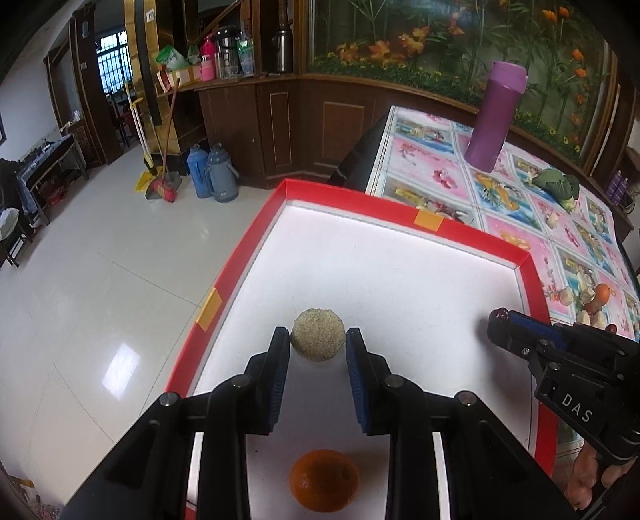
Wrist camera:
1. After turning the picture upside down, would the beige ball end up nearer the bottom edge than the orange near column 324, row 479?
yes
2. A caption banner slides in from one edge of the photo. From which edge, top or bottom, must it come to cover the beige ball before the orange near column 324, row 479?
top
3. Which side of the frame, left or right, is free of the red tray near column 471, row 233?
left
